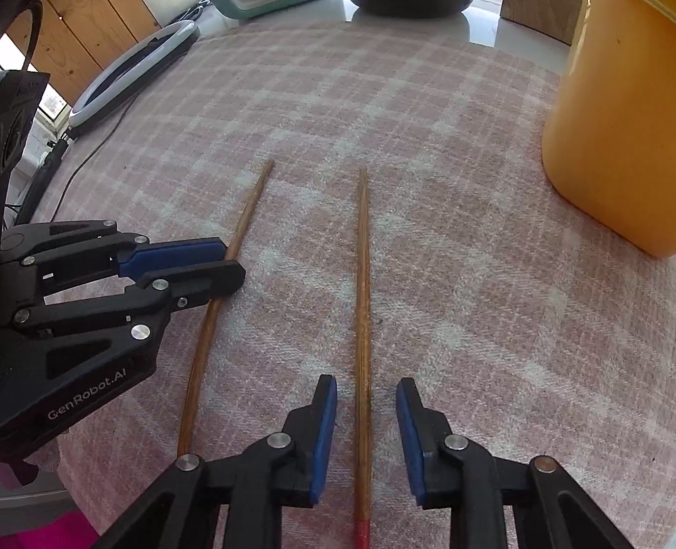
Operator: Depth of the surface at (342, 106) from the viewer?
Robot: Approx. 0.187 m
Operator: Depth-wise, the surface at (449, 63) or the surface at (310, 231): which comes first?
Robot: The surface at (310, 231)
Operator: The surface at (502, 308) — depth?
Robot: Approx. 0.125 m
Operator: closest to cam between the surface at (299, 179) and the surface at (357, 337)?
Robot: The surface at (357, 337)
